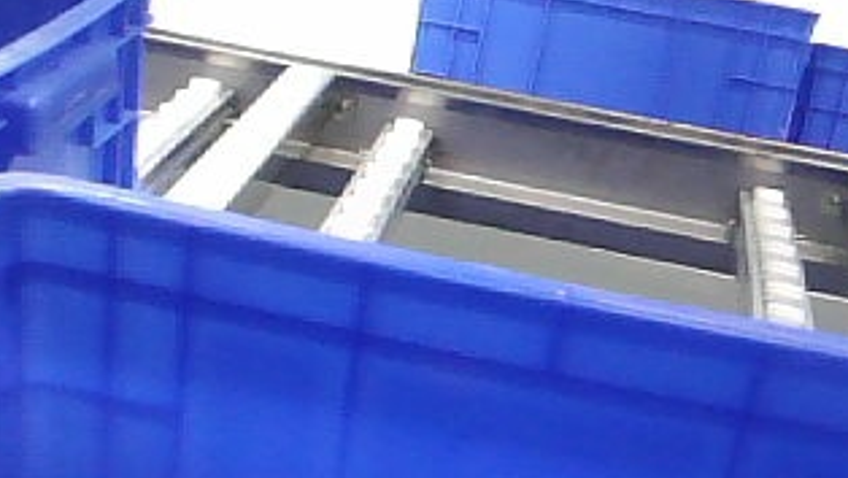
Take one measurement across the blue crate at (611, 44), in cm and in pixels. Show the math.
Actual span ≈ 42.1 cm
Edges: (422, 10), (799, 76)
Span in pixels = √((799 - 422)² + (76 - 10)²) = 383 px
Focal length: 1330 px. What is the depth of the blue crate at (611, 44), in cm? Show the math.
Distance from the camera = focal length × actual span / span in pixels = 1330 × 42.1 / 383 = 146.2 cm
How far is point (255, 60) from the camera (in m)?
1.132
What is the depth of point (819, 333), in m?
0.456
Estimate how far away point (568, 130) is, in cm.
112.5
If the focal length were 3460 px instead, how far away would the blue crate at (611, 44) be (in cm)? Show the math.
Distance from the camera = focal length × actual span / span in pixels = 3460 × 42.1 / 383 = 380.3 cm
